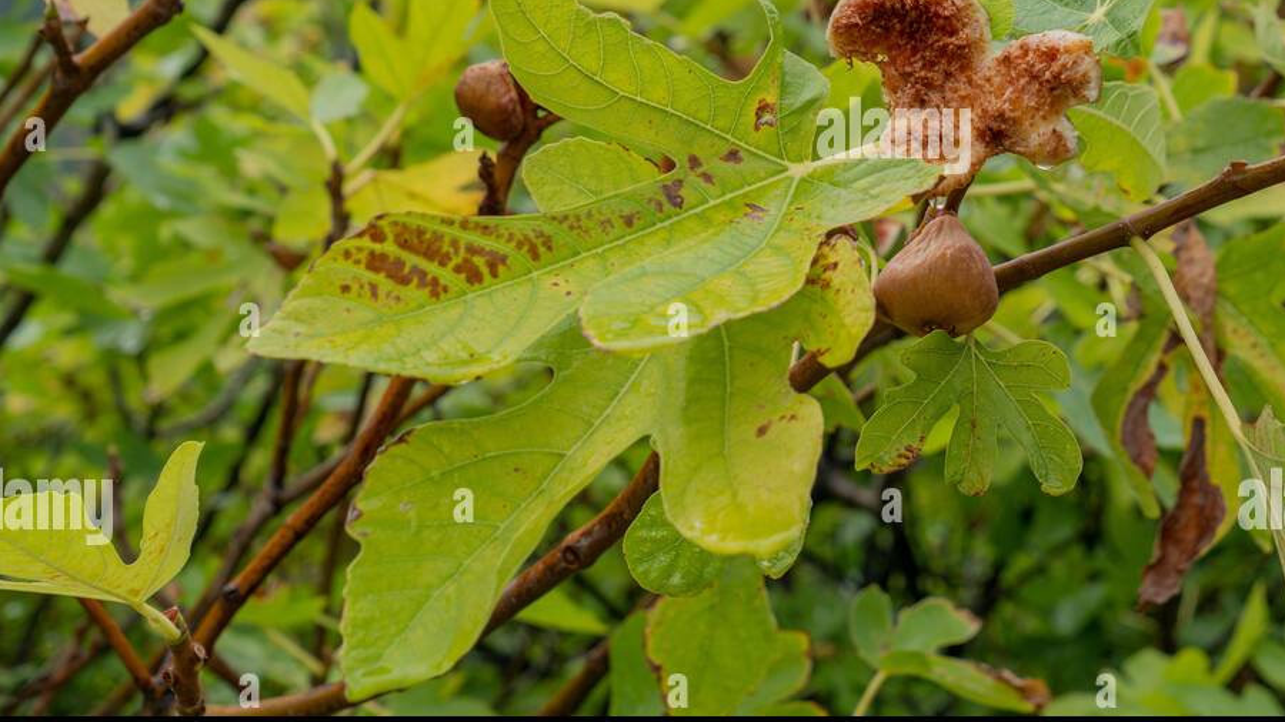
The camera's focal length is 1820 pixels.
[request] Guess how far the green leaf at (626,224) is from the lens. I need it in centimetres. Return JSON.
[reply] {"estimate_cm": 50.3}
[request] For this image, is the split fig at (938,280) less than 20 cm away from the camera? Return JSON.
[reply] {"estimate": false}
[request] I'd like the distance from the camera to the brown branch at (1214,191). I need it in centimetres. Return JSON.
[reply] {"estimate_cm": 54.5}
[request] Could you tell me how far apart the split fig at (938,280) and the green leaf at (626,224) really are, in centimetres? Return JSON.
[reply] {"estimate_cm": 8.8}
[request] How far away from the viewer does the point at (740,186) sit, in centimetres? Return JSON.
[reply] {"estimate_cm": 51.4}
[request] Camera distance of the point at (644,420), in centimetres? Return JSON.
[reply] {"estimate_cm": 49.9}
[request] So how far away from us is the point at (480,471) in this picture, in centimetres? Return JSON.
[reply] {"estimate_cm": 48.2}
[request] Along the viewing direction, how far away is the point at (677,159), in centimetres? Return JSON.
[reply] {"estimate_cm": 51.1}
